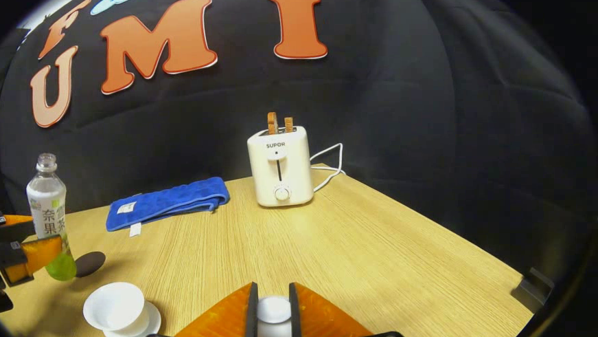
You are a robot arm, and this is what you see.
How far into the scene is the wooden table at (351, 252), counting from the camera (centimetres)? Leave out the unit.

30.4

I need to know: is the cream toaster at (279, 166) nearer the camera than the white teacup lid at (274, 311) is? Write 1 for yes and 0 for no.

0

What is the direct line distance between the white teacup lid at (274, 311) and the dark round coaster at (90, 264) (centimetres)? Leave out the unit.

43.6

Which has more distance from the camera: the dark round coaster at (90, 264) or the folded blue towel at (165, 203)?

folded blue towel

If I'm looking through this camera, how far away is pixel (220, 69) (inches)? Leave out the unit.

22.9

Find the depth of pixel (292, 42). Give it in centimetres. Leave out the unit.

61.9

